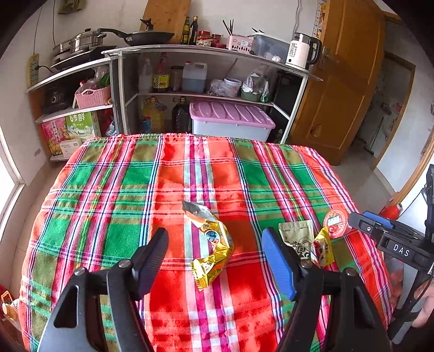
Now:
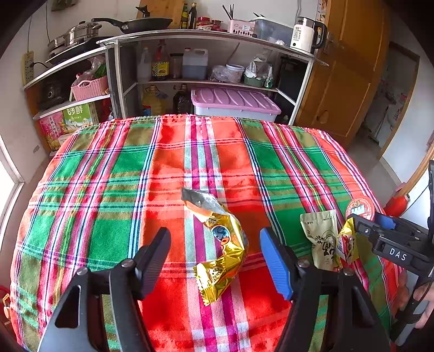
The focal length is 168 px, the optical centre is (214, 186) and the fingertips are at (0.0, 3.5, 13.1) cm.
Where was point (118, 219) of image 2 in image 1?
[129, 224]
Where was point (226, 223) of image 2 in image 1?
[216, 228]
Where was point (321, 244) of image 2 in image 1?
[296, 248]
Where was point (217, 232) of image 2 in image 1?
[210, 235]
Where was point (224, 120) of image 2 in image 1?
[218, 140]
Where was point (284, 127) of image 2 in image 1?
[273, 146]
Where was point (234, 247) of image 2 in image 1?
[221, 246]
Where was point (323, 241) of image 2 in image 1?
[298, 245]
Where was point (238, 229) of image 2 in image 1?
[225, 233]
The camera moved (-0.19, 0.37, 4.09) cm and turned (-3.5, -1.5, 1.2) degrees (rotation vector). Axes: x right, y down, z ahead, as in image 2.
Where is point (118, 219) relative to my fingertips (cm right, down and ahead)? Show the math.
Match in image 1: (129, 224)
Lens distortion: too large to triangulate
Depth ≈ 14.0 cm
Right of the camera ≈ -9.3 cm
Down from the camera ≈ 3.2 cm
Offset = (right, down, depth) - fingertips = (-9.3, 3.2, 14.0) - (0.0, 3.5, 13.1) = (-9.3, -0.3, 0.9) cm
Between the fingers? no
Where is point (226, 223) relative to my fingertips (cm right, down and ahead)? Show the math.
Match in image 1: (216, 228)
Lens distortion: small
Without the rotation = (216, 228) rotated by (3.5, 1.5, -1.2) degrees = (221, 217)
Disparity in y = 217 - 223 = -6 px, too small to triangulate
Depth ≈ 12.3 cm
Right of the camera = (x - centre x) × depth / focal length = (226 - 214) × 12.3 / 168 = 0.9 cm
Down from the camera = (y - centre y) × depth / focal length = (223 - 186) × 12.3 / 168 = 2.7 cm
Offset = (right, down, depth) - fingertips = (0.9, 2.7, 12.3) - (0.0, 3.5, 13.1) = (0.9, -0.8, -0.8) cm
Between the fingers? yes
